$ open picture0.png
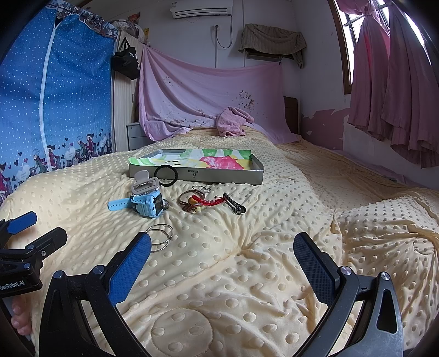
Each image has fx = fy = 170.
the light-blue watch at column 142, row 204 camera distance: 10.1 in
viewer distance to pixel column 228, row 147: 35.4 in
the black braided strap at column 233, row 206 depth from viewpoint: 11.1 in
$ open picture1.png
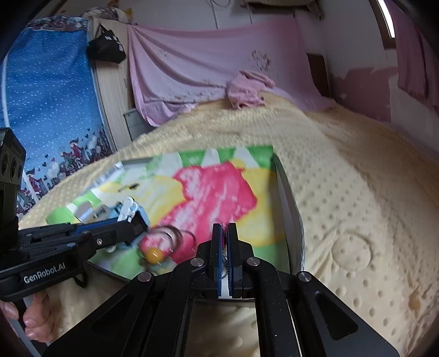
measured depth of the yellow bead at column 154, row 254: 5.4 in
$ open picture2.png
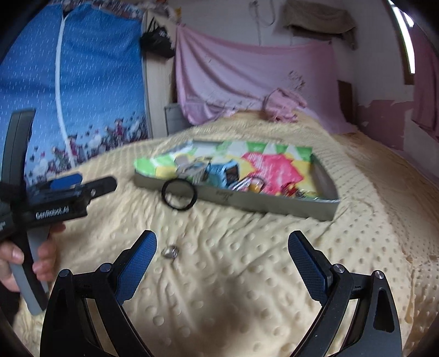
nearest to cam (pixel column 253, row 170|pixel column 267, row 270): pixel column 267, row 270
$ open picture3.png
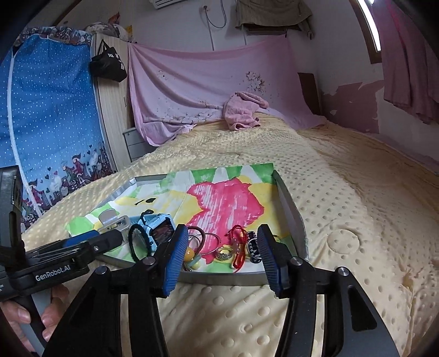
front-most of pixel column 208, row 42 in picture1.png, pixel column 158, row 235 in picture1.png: pixel column 158, row 235 in picture1.png
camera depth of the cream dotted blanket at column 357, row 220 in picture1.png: 6.3 in
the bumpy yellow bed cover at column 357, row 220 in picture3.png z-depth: 7.8 in
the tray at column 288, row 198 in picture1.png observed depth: 7.3 in
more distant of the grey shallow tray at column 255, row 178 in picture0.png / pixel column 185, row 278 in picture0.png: the grey shallow tray at column 255, row 178 in picture0.png
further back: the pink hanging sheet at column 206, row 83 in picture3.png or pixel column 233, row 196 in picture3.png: the pink hanging sheet at column 206, row 83 in picture3.png
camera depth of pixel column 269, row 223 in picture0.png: 10.4 in
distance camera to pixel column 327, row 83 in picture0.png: 43.3 in
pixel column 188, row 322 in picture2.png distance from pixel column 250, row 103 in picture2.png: 57.4 in
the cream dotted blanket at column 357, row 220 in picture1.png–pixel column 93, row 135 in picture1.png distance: 51.7 in
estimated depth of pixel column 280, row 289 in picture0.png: 5.7 in
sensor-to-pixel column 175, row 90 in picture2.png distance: 58.3 in
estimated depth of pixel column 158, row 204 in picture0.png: 11.0 in
